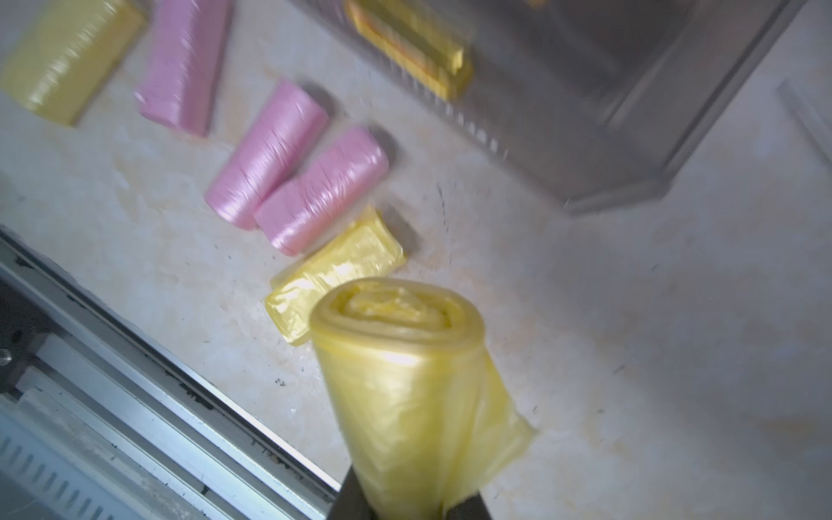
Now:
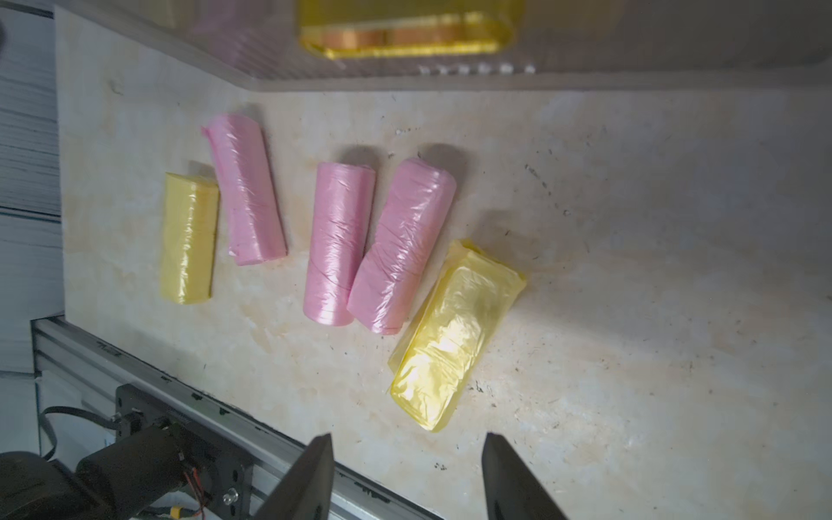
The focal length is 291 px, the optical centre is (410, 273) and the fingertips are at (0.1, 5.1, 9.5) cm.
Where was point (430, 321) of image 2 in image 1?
[326, 257]
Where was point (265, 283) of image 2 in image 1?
[162, 149]
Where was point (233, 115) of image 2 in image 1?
out of view
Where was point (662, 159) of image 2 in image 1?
[509, 227]
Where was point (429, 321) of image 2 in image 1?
[325, 256]
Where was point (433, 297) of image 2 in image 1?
[334, 241]
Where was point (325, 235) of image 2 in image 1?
[262, 142]
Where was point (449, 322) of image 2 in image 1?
[340, 264]
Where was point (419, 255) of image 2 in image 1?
[339, 203]
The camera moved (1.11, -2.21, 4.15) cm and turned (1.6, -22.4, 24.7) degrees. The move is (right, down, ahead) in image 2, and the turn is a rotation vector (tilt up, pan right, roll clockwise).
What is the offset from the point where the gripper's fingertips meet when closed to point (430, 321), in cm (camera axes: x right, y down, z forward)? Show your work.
Same point in image 1: (326, 257)
Lens distortion: small, but non-square pixels can throw off triangulation
Estimated depth ≈ 16.5 cm
Right of the camera ≈ 1.2 cm
Down from the camera ≈ 2.5 cm
From the fingertips = (right, down, depth) − fingertips = (1.2, 2.5, 16.5) − (0.1, 5.1, 9.5) = (1.1, -2.6, 7.0) cm
Is that point where the fingertips would close? no
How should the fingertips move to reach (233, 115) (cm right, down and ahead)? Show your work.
Same point in image 1: out of view, so can't triangulate
Estimated depth ≈ 20.8 cm
Right of the camera ≈ -12.6 cm
Down from the camera ≈ -10.6 cm
From the fingertips = (right, down, depth) − fingertips = (-12.6, -10.6, 20.8) − (0.1, 5.1, 9.5) = (-12.7, -15.7, 11.3) cm
Is that point where the fingertips would close? no
